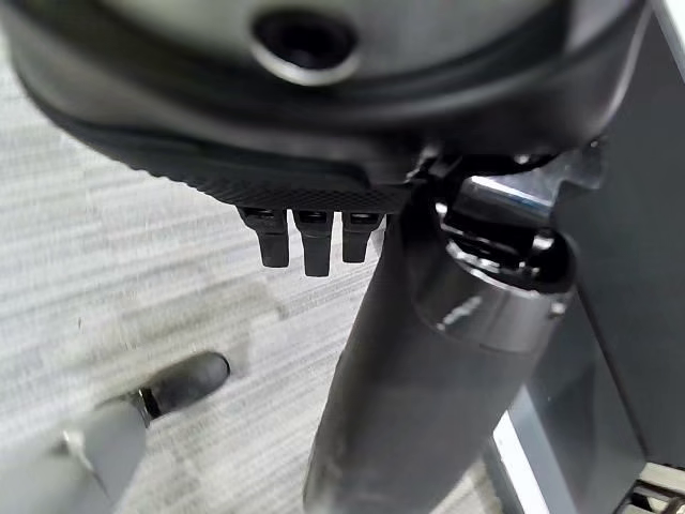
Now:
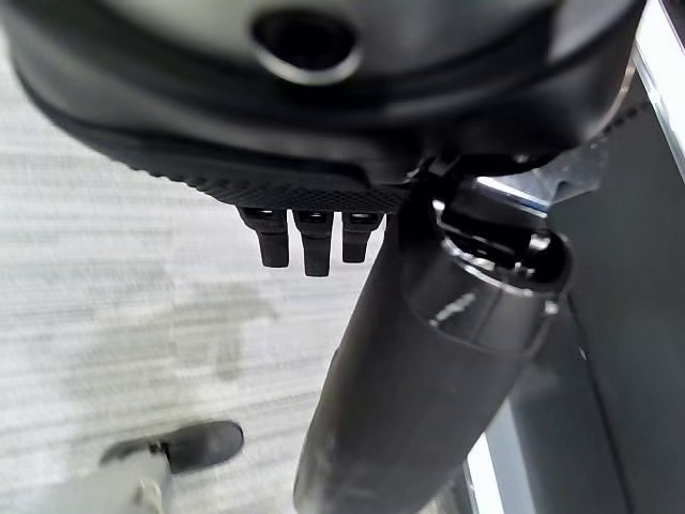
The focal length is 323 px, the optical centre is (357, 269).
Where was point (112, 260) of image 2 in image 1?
[7, 134]
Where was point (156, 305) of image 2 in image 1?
[70, 174]
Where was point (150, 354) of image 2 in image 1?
[80, 223]
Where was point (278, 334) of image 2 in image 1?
hidden
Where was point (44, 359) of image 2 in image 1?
out of view
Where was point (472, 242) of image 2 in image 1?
on the gripper
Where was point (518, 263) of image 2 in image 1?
on the gripper
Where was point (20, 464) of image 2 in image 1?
out of view
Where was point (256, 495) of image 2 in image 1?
[231, 333]
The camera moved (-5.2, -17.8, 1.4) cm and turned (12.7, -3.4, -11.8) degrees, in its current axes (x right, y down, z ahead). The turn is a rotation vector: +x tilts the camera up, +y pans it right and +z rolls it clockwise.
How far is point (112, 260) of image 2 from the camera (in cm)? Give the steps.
In image 1: (7, 134)
Lens distortion: too large to triangulate
Depth: about 54.0 cm
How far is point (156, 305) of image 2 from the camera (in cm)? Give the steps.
In image 1: (70, 174)
Lens distortion: small
With the camera's turn undone = (70, 174) rotated by (-12.7, 3.4, 11.8) degrees = (132, 202)
Disparity in y = 202 - 305 = -103 px
Pixels from centre = 202 - 269 = -67 px
Depth = (focal length * move down - pixels from centre * move ahead) / disparity = (323 * (-17.8) - (-67) * 1.4) / (-103) = (-5749.4 - (-93.8)) / (-103) = -5655.6 / (-103) = 54.9 cm
